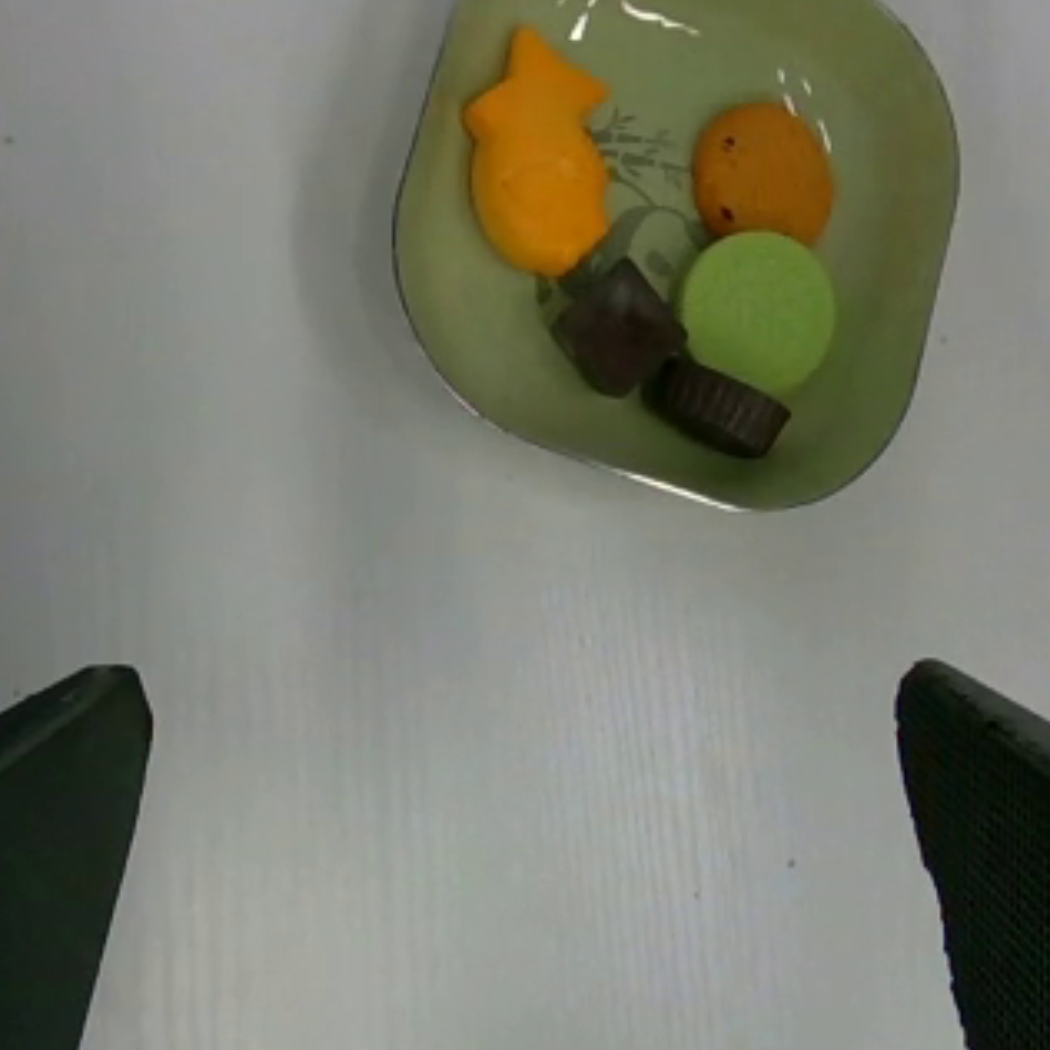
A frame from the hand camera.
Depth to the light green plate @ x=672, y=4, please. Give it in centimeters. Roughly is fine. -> 34 centimeters
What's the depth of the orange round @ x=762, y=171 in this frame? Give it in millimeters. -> 346 millimeters
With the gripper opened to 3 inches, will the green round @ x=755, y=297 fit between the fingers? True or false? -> true
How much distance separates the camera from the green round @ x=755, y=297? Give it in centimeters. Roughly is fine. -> 34 centimeters
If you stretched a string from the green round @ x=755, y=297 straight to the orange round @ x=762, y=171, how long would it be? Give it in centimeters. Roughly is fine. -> 4 centimeters
